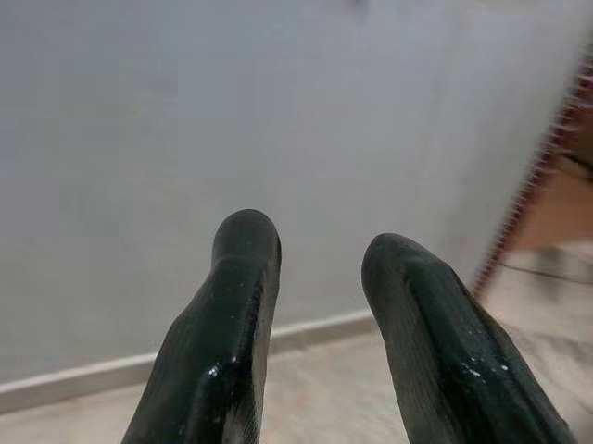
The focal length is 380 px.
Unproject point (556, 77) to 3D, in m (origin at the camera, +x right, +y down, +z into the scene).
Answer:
(0.540, -0.308, 0.778)

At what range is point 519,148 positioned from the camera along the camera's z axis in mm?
845

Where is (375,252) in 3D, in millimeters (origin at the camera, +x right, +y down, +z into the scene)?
(20, 7, 98)

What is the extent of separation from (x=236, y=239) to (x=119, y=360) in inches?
34.01

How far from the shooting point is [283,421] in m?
0.817

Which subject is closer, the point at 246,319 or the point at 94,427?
the point at 246,319

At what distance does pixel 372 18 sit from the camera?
0.551 metres

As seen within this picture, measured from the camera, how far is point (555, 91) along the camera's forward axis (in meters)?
0.791

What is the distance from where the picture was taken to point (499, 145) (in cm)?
82.6

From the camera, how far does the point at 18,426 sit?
776 mm

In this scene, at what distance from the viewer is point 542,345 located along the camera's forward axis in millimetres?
1059

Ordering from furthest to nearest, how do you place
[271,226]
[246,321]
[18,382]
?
[18,382]
[271,226]
[246,321]

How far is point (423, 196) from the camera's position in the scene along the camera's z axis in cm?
82.5

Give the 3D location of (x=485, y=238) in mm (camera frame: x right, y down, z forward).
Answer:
(486, 37, 973)

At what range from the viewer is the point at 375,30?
0.563m

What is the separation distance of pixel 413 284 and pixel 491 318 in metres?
0.014

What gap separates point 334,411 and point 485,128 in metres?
0.705

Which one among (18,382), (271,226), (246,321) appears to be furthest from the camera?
(18,382)

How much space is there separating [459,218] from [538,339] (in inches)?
19.48

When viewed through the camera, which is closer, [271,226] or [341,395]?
[271,226]

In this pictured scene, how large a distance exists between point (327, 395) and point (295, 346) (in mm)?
139

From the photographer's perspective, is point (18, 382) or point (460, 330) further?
point (18, 382)
